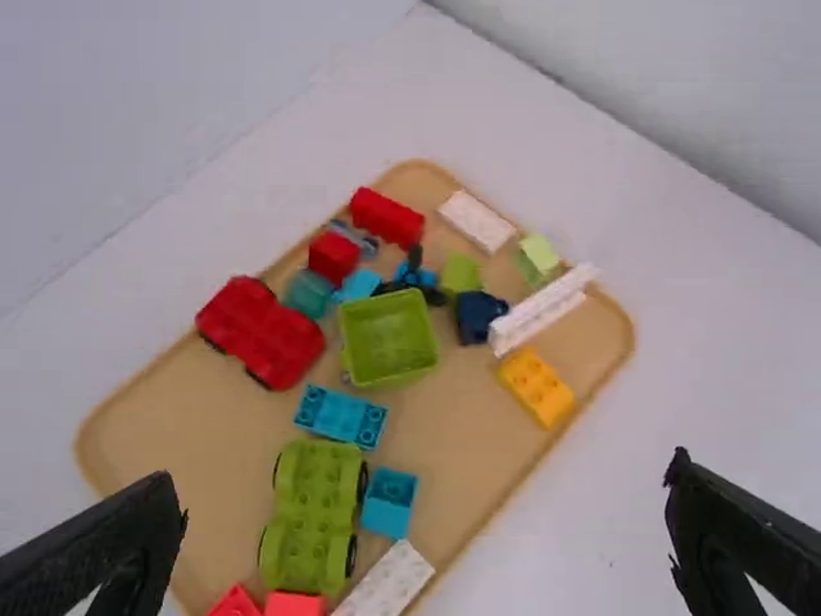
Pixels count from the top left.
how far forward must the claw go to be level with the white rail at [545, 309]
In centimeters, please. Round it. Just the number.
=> 27
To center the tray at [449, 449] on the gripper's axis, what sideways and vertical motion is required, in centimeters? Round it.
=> 2 to the right; 18 down
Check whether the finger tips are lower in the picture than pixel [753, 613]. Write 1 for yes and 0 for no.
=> 0
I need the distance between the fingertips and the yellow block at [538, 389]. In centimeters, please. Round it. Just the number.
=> 29
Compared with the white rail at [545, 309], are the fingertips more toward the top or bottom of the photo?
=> bottom
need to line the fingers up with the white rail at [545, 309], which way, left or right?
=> right
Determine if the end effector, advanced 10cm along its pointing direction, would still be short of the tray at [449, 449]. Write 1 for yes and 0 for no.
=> 1
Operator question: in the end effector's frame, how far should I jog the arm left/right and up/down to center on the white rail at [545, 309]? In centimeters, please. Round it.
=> 9 to the right; 9 down
